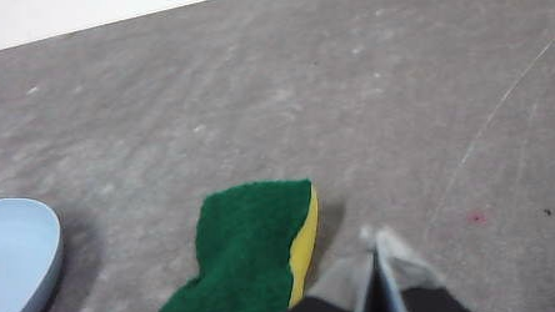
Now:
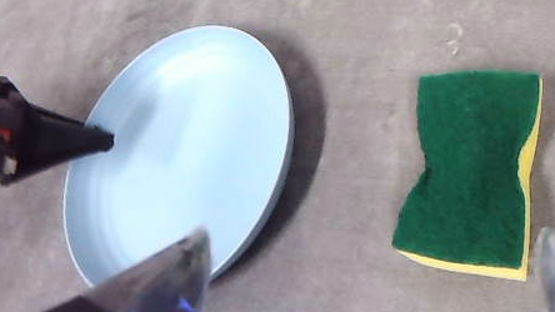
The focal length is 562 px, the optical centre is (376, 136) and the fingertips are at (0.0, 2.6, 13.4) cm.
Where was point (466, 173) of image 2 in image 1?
[236, 254]
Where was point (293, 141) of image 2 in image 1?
[53, 286]
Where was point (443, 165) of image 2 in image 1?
[214, 260]
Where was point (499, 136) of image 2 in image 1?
[272, 226]
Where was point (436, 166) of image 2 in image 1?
[208, 268]
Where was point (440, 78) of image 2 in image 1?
[223, 192]
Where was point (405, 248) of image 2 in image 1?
out of view
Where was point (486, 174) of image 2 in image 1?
[257, 256]
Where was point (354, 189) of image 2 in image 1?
out of view
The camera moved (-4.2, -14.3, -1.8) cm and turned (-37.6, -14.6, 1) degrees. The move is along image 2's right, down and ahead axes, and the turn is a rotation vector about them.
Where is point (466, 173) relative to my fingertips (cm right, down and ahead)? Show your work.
In image 1: (236, 254)
Lens distortion: small
Without the rotation = (236, 254) rotated by (37.6, 14.6, -1) degrees = (381, -134)
Shift in y = -134 - 173 = -307 px
Pixels from centre = -134 - 136 = -270 px
Depth = (focal length · move down - pixels from centre · move ahead) / shift = (562 · (-14.3) - (-270) · (-1.8)) / (-307) = (-8036.6 - 486) / (-307) = -8522.6 / (-307) = 27.8 cm
Right of the camera = (x - centre x) · depth / focal length = (466 - 376) · 27.8 / 562 = 4.5 cm
Down from the camera = (y - centre y) · depth / focal length = (173 - 136) · 27.8 / 562 = 1.8 cm
Offset = (right, down, depth) - fingertips = (4.5, 1.8, 27.8) - (0.0, 2.6, 13.4) = (4.5, -0.8, 14.4) cm
Between the fingers? no
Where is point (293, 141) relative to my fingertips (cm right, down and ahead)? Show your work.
In image 1: (53, 286)
Lens distortion: small
Without the rotation = (53, 286) rotated by (37.6, 14.6, -1) degrees = (216, -92)
Shift in y = -92 - 141 = -233 px
Pixels from centre = -92 - 136 = -228 px
Depth = (focal length · move down - pixels from centre · move ahead) / shift = (562 · (-14.3) - (-228) · (-1.8)) / (-233) = (-8036.6 - 410.4) / (-233) = -8447 / (-233) = 36.3 cm
Right of the camera = (x - centre x) · depth / focal length = (293 - 376) · 36.3 / 562 = -5.4 cm
Down from the camera = (y - centre y) · depth / focal length = (141 - 136) · 36.3 / 562 = 0.3 cm
Offset = (right, down, depth) - fingertips = (-5.4, 0.3, 36.3) - (0.0, 2.6, 13.4) = (-5.4, -2.3, 22.9) cm
Between the fingers? no
